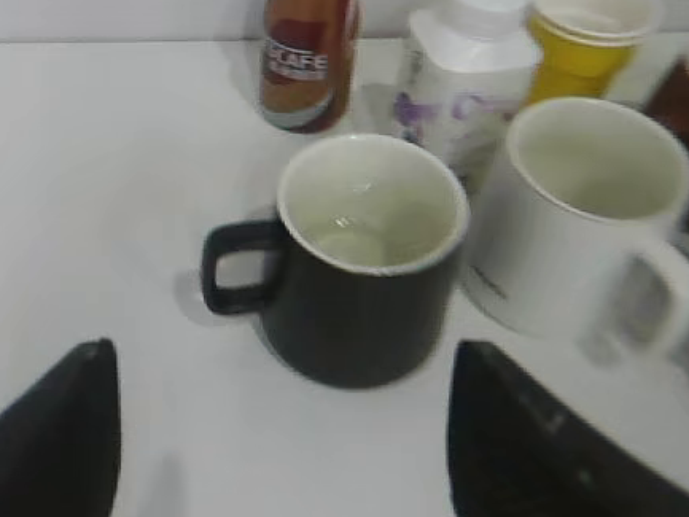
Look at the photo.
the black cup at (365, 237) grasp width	3.5 inches.
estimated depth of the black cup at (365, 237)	15.6 inches.
